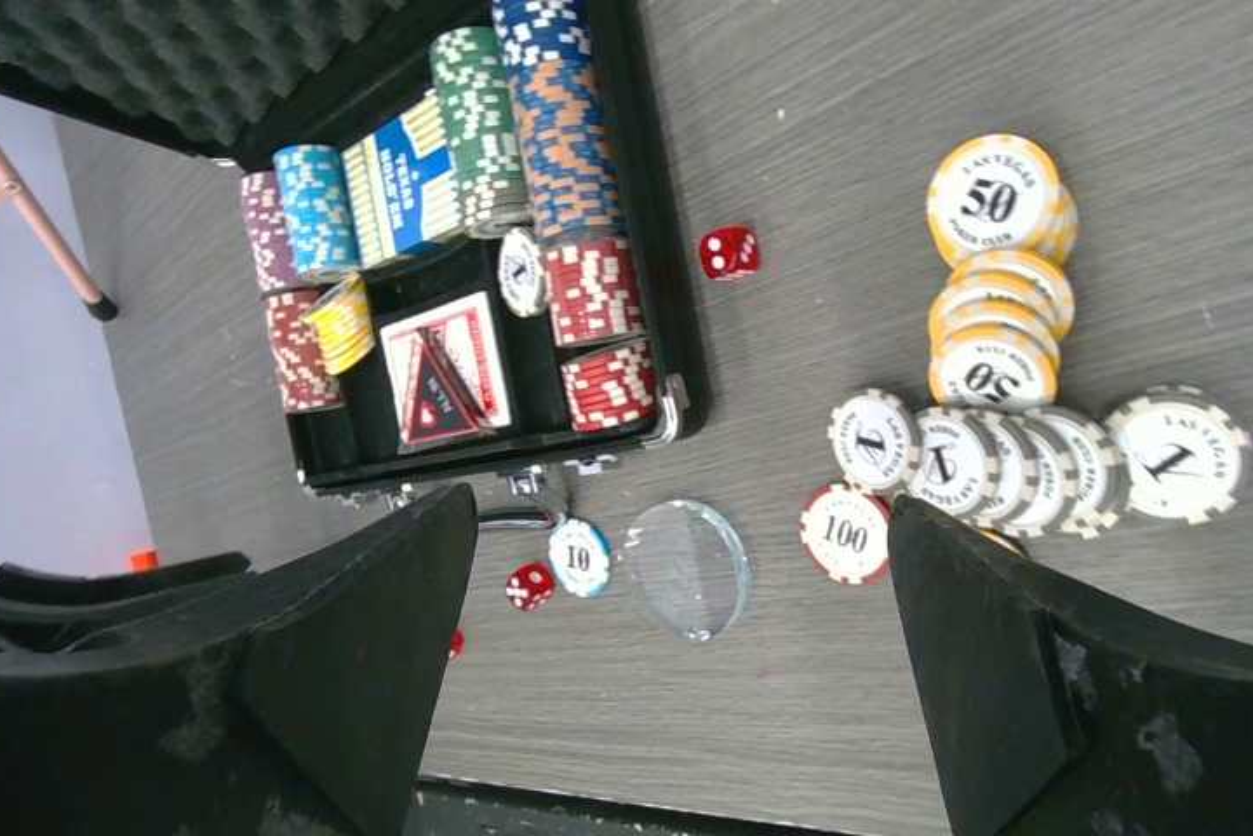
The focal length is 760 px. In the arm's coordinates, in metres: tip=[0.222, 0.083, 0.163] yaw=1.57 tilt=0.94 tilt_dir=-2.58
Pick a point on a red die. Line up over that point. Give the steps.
Red die: pixel (731, 244)
Where the gripper would land: (923, 428)
Gap right in the image ≈ -0.076 m
Gap up in the image ≈ 0.066 m
Image right, in the arm's axes = (cos(yaw), sin(yaw)) = (cos(1.57), sin(1.57)) = (0.001, 1.000)
Image up, in the arm's axes = (-sin(yaw), cos(yaw)) = (-1.000, 0.001)
Move = gap right · image right + gap up · image up = -0.076 · (0.001, 1.000) + 0.066 · (-1.000, 0.001) = (-0.066, -0.076) m
Goal = tip + move = (0.222, 0.083) + (-0.066, -0.076) = (0.156, 0.007) m
Length of the move = √((-0.066)² + (-0.076)²) = 0.101 m
Lined up to begin with (within 0.02 m)? 0.101 ≥ 0.02, so no
